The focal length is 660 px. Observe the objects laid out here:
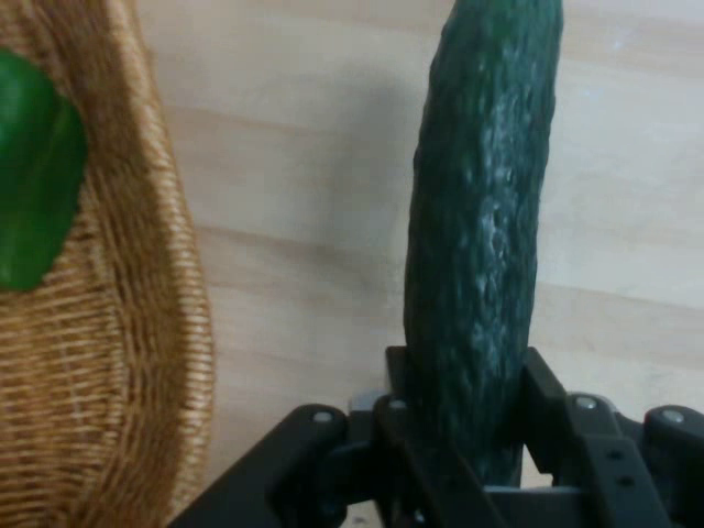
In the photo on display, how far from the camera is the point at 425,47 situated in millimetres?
283

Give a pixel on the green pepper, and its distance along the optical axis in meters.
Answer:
(35, 177), 0.229 meters

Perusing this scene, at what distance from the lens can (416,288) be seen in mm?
160

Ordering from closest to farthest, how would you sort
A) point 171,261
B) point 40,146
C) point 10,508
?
1. point 171,261
2. point 40,146
3. point 10,508

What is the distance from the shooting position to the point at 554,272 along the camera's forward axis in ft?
0.901

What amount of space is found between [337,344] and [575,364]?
3.82 inches

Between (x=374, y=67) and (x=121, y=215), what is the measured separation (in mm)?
120

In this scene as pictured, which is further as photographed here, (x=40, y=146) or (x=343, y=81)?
(x=343, y=81)

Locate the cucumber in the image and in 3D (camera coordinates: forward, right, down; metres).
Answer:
[481,230], at (0.153, 0.030, -0.008)

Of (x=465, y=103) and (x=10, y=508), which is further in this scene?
(x=10, y=508)

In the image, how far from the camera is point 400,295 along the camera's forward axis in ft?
0.895

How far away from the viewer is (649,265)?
0.904 ft

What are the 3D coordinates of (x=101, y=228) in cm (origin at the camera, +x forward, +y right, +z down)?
(26.5, -9.9, -1.4)

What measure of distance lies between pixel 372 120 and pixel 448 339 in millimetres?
149

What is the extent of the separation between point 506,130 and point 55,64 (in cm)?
20.2

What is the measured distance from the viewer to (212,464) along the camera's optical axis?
265 millimetres

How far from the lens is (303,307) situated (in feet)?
0.891

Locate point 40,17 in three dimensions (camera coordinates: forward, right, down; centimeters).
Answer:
(27.3, -12.7, -10.0)

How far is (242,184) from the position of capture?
276 mm
